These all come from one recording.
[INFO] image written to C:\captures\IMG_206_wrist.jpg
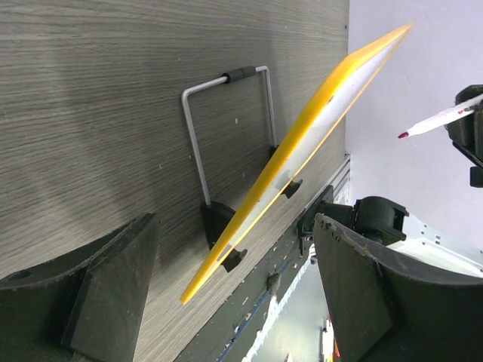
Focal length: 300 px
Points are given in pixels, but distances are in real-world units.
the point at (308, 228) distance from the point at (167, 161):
0.365 m
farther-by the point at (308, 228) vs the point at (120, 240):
0.433 m
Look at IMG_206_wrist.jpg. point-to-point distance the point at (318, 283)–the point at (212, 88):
0.550 m
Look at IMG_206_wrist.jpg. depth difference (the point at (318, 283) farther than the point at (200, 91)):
0.417 m
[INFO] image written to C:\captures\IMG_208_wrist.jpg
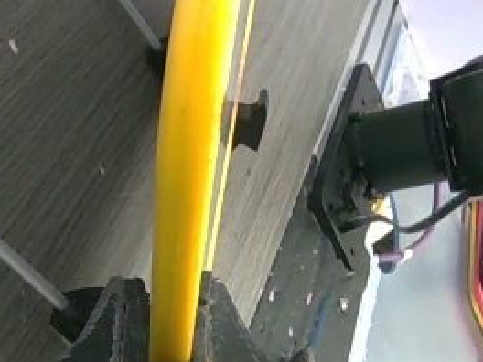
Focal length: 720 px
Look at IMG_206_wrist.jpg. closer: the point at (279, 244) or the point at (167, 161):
the point at (167, 161)
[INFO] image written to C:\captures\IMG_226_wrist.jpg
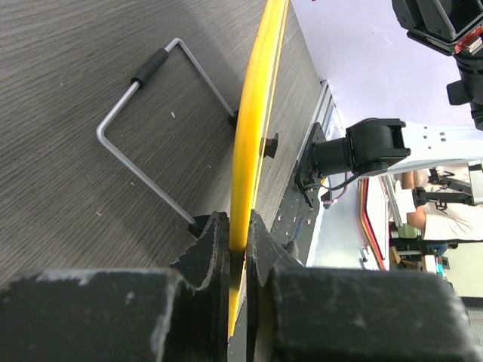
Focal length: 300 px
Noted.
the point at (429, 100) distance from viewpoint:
0.692 m
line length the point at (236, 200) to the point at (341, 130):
0.757 m
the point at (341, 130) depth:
0.785 m
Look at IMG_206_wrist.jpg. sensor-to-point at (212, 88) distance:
0.270 m
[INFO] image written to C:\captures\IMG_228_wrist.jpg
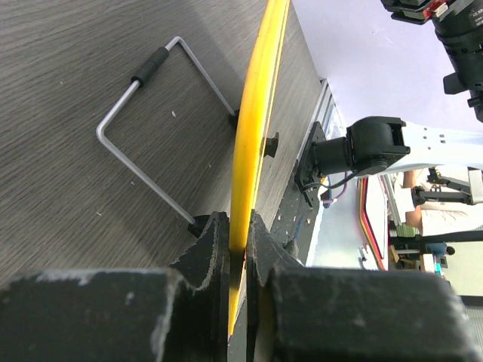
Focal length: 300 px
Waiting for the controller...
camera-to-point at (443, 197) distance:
1.427 m
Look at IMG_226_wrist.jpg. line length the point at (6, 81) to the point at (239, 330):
0.272 m
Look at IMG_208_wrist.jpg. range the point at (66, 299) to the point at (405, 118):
0.355 m
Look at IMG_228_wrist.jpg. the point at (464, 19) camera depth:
0.256 m
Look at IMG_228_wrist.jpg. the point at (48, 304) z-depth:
0.031 m
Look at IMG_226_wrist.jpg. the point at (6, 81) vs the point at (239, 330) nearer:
the point at (6, 81)
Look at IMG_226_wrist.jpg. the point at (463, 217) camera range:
1.415 m
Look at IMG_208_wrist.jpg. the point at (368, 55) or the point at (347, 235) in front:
the point at (347, 235)
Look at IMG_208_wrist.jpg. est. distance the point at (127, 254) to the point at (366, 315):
0.278 m
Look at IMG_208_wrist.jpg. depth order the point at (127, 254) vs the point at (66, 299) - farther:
the point at (127, 254)
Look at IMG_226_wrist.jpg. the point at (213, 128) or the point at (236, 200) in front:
the point at (236, 200)
